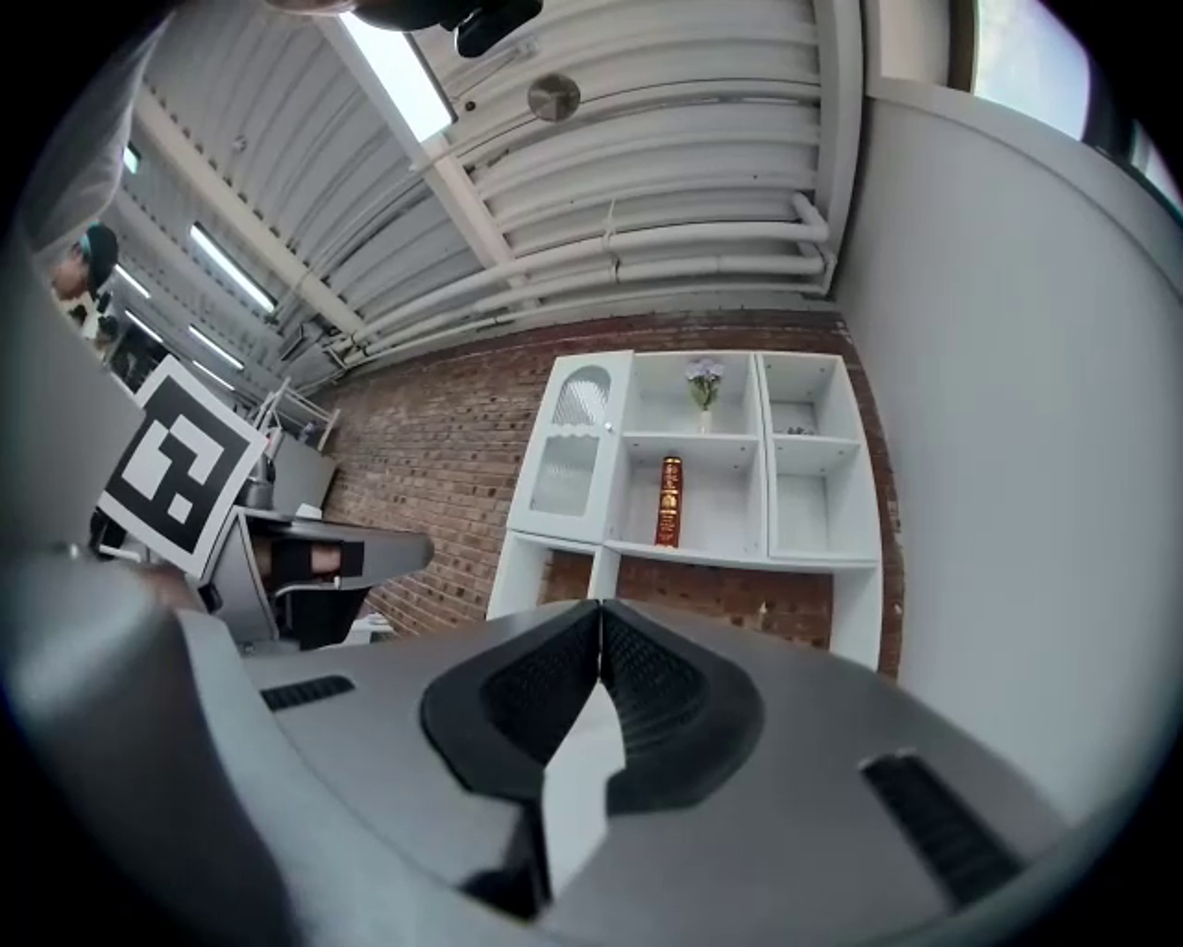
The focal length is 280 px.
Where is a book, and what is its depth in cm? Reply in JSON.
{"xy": [668, 498], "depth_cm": 76.7}
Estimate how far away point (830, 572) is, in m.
0.703
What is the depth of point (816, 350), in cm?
104.2
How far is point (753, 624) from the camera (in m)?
0.751
